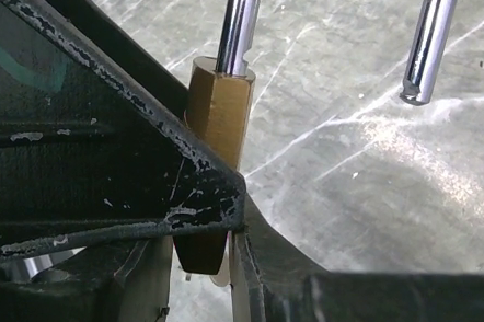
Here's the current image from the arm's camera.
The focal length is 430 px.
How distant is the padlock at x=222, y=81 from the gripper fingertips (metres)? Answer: around 0.062 meters
